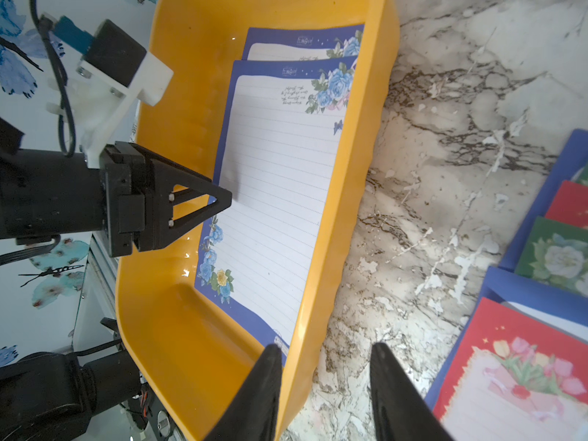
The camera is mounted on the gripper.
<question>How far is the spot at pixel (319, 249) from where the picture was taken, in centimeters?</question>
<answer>about 13.4 cm</answer>
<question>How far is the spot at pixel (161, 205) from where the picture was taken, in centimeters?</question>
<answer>about 19.4 cm</answer>
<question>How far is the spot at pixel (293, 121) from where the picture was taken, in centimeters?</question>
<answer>about 22.5 cm</answer>
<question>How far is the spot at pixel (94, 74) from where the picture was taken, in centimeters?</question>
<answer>about 16.9 cm</answer>
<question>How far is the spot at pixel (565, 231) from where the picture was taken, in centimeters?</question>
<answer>about 11.7 cm</answer>
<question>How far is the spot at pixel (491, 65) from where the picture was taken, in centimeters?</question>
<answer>about 14.0 cm</answer>
